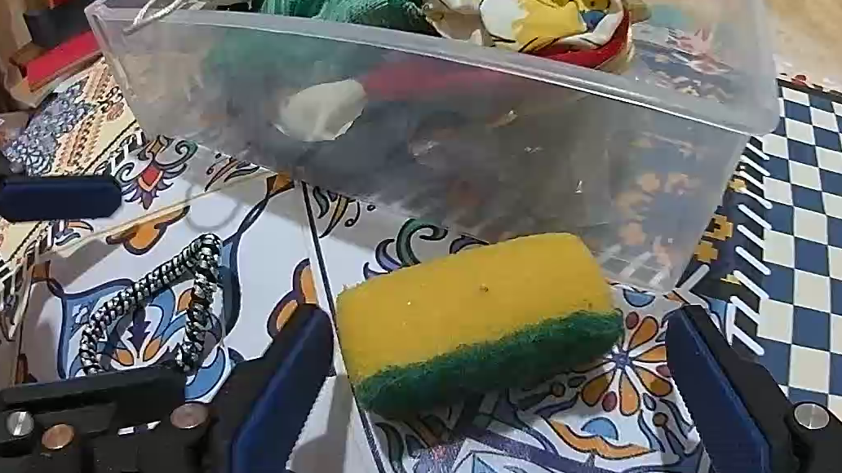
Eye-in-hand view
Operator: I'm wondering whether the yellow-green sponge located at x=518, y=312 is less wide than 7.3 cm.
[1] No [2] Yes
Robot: 2
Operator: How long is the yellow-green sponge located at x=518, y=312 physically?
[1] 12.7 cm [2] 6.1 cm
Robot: 2
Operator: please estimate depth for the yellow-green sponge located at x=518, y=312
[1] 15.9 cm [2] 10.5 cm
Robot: 2
